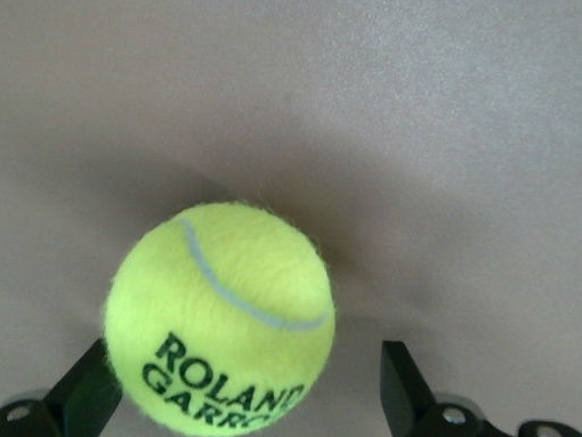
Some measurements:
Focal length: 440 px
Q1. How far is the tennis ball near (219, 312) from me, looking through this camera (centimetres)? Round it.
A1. 11 cm.

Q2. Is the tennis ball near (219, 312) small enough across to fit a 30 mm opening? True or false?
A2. False.

